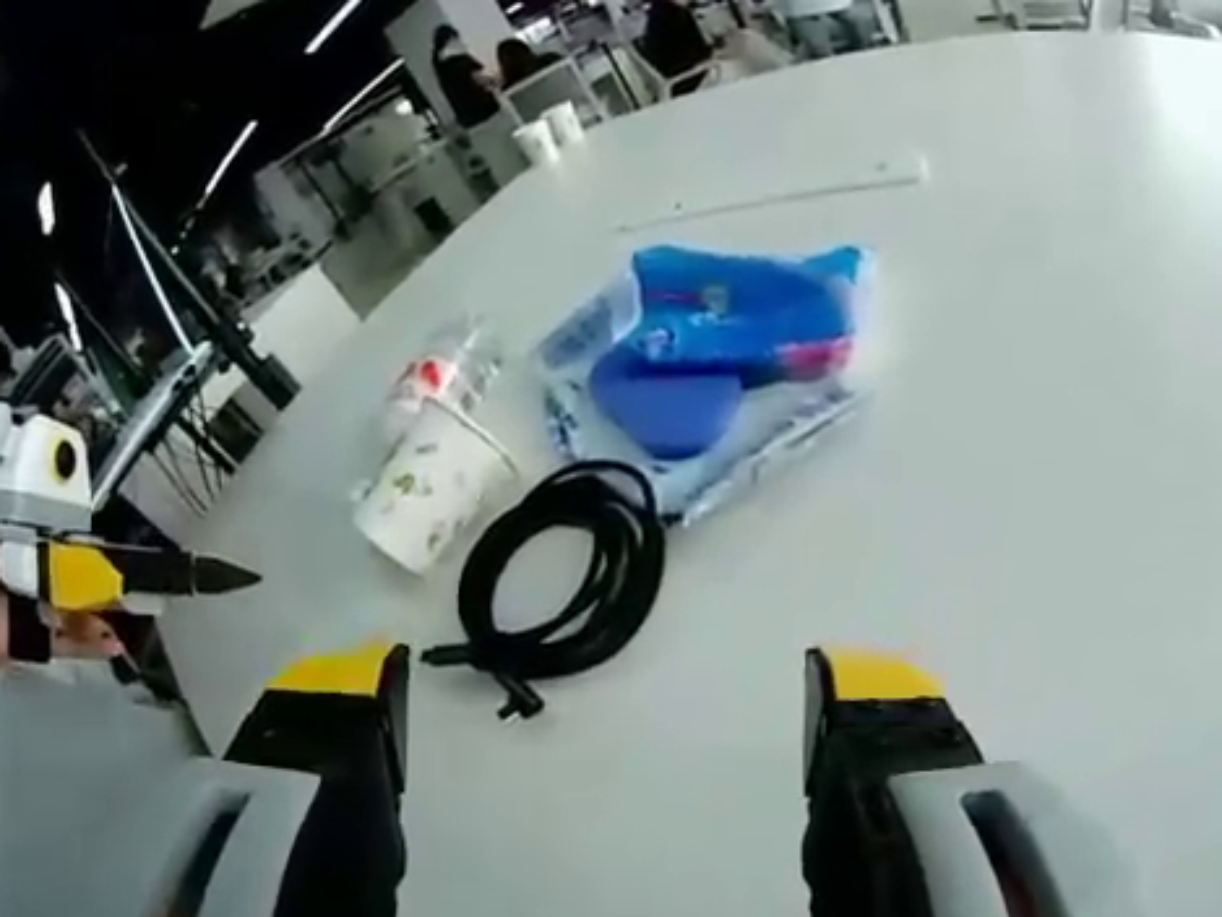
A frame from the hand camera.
Operator: Would a 0.1m slot accommodate the white paper cup near <446, 465> widthwise? Return a boolean.
Robot: true
Operator: camera to the white paper cup near <446, 465> distance pls
Give it in metres.
Robot: approx. 0.277m
